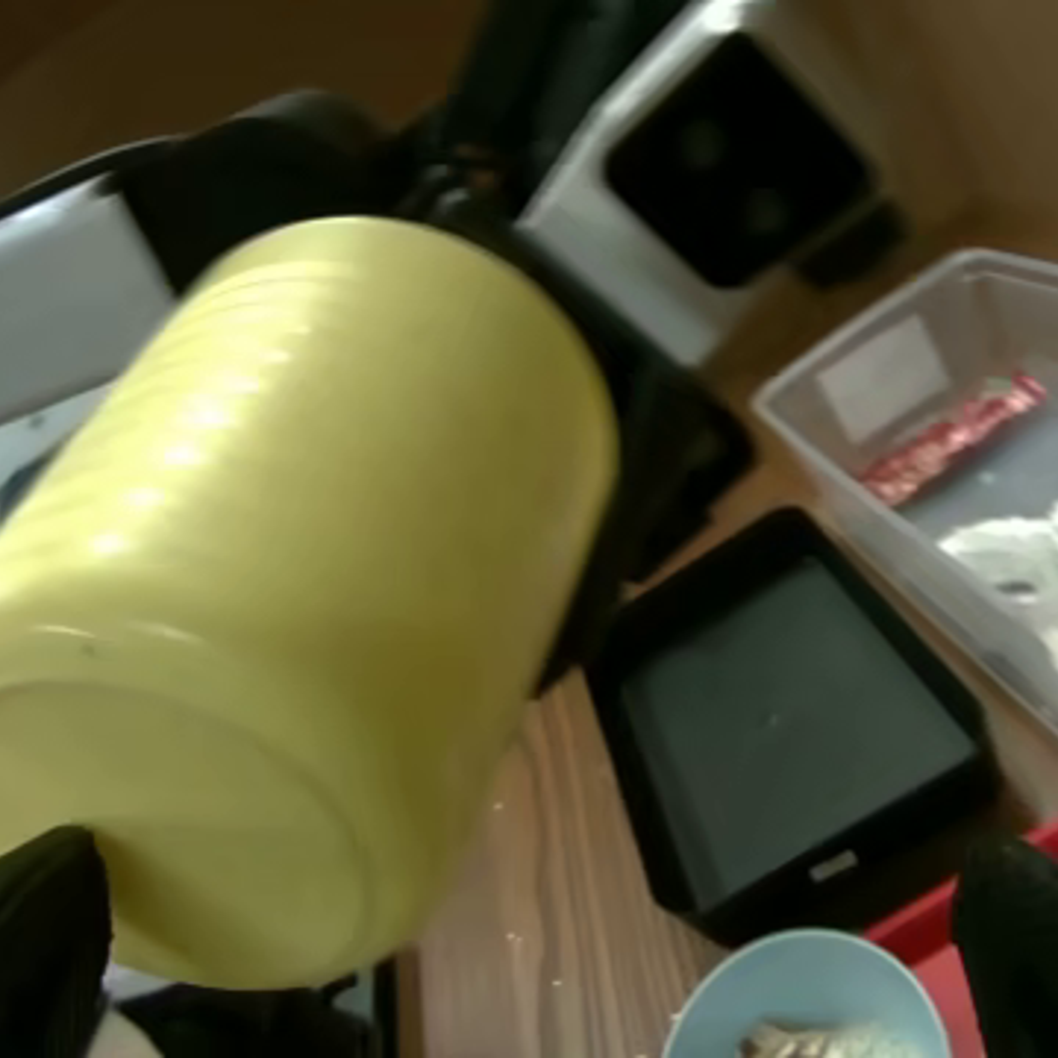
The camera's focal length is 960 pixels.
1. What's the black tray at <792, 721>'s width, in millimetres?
About 190 mm.
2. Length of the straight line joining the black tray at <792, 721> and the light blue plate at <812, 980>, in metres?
That's roughly 0.172 m.
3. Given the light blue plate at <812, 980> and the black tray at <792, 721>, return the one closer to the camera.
The light blue plate is in front.
